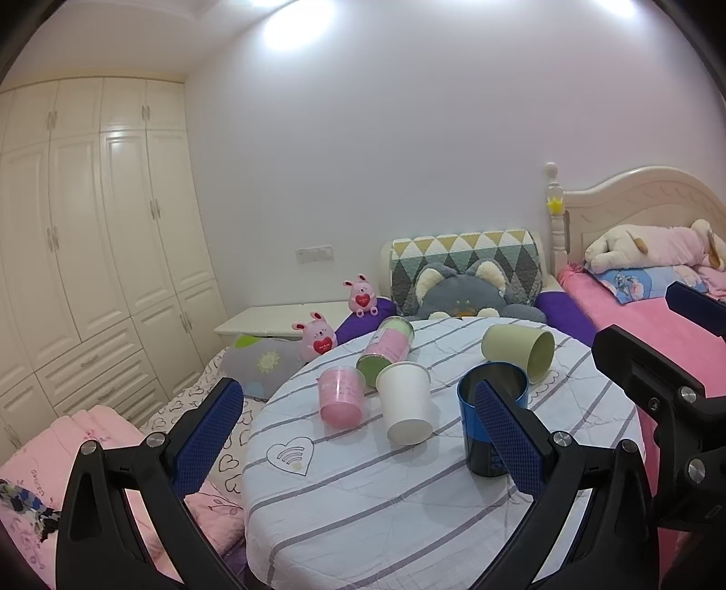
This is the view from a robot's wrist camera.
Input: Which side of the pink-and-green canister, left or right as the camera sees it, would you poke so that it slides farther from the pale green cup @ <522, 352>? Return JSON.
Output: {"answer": "right"}
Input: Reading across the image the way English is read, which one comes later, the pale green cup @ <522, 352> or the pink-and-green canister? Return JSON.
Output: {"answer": "the pale green cup"}
